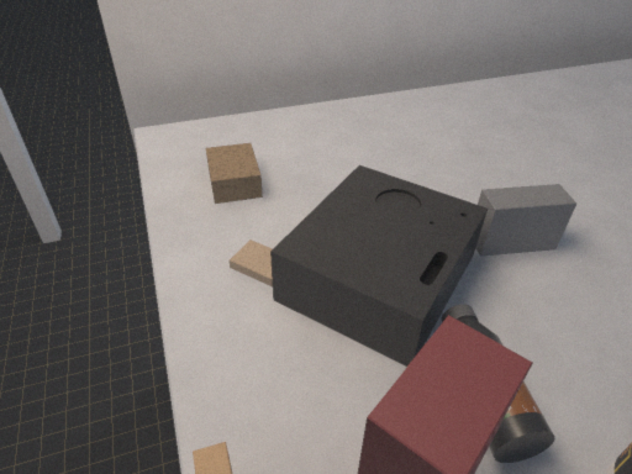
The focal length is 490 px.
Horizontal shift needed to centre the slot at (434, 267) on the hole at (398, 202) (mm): 98
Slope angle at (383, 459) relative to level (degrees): 90
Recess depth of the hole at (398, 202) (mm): 4
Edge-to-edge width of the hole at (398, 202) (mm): 47
